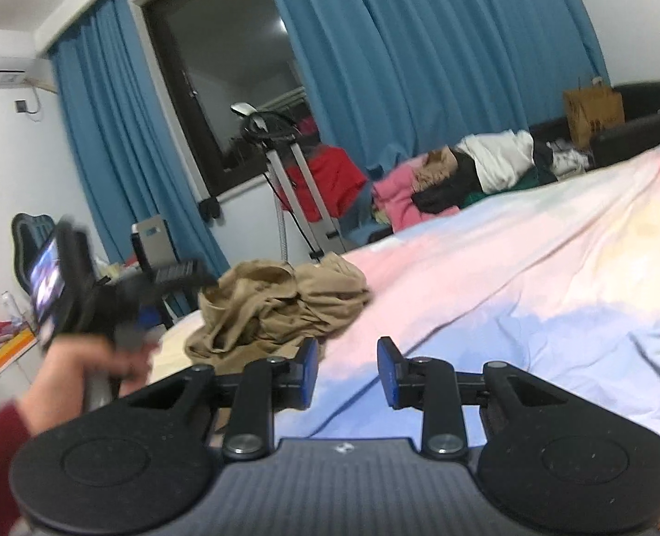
Which is closest to the camera between the sheet at (525, 277) and the spot at (106, 76)? Answer: the sheet at (525, 277)
Camera-to-spot at (433, 88) range? Roughly is fine. Answer: around 55 in
how far the sheet at (525, 277) from the spot at (433, 88)
Roughly is fine. Answer: around 54 in
The spot at (551, 305) or the spot at (264, 288), which one's closer? Answer: the spot at (551, 305)
depth check: the spot at (276, 211) beyond the spot at (419, 307)? Answer: yes
How far back from the lens is the spot at (286, 238)? Roughly is fine. Answer: around 69 in
If you measured straight from the spot at (419, 307) to the spot at (286, 238) with a ruler, what would you get? Roughly is fine. Answer: around 55 in
What is the Euclidean distance between the spot at (106, 76) and the spot at (264, 288)? Roughly is fine. Answer: around 77 in
